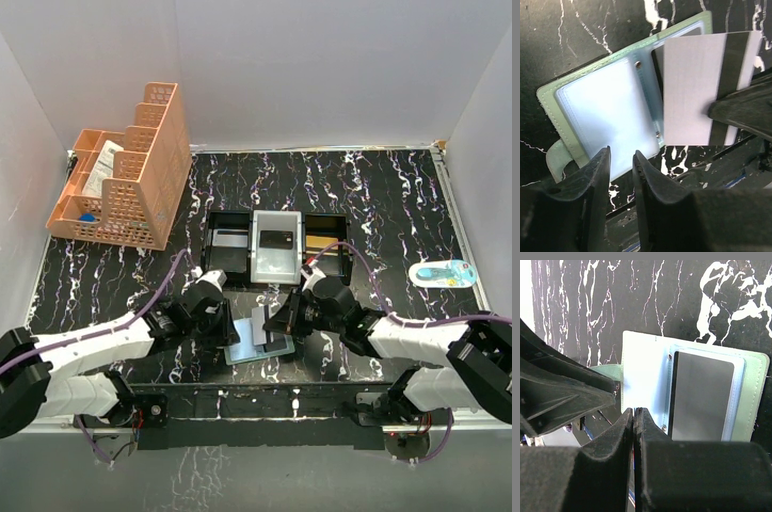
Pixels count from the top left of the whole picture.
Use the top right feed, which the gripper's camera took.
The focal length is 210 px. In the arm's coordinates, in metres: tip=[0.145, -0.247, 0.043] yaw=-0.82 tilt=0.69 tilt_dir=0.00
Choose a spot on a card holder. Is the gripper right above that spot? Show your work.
Card holder: at (601, 100)
Going straight down, the gripper lands at: (607, 140)
Error right in the picture ≈ -0.003 m
Error up in the picture ≈ 0.035 m
Picture right, in the arm's axes = (cos(yaw), sin(yaw)) = (cos(-0.82), sin(-0.82)) = (0.682, -0.731)
Picture up, in the arm's axes = (-sin(yaw), cos(yaw)) = (0.731, 0.682)
Move = error right × picture right + error up × picture up = -0.003 × (0.682, -0.731) + 0.035 × (0.731, 0.682) = (0.024, 0.026) m
Target = tip + move = (0.145, -0.247) + (0.024, 0.026) = (0.169, -0.221) m
Length of the move = √(0.024² + 0.026²) = 0.035 m
Lined up (within 0.02 m)? 0.035 ≥ 0.02, so no
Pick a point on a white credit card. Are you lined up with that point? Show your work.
White credit card: at (690, 89)
Going straight down, the gripper lands at: (607, 140)
Error right in the picture ≈ 0.042 m
Error up in the picture ≈ 0.046 m
Picture right, in the arm's axes = (cos(yaw), sin(yaw)) = (cos(-0.82), sin(-0.82)) = (0.682, -0.731)
Picture up, in the arm's axes = (-sin(yaw), cos(yaw)) = (0.731, 0.682)
Move = error right × picture right + error up × picture up = 0.042 × (0.682, -0.731) + 0.046 × (0.731, 0.682) = (0.062, 0.001) m
Target = tip + move = (0.145, -0.247) + (0.062, 0.001) = (0.207, -0.246) m
Length of the move = √(0.062² + 0.001²) = 0.062 m
Lined up (within 0.02 m)? 0.062 ≥ 0.02, so no
